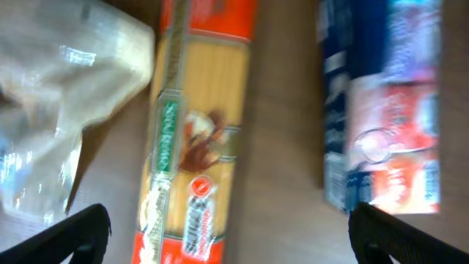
Rotate the picture so its left edge becomes the top. Is the orange spaghetti pack near column 207, row 26 now below or above the multicoloured tissue pack near column 379, row 34?
above
A gripper heading camera-right to come level with the multicoloured tissue pack near column 379, row 34 halts here. Which error is this, overshot or stopped short?
stopped short
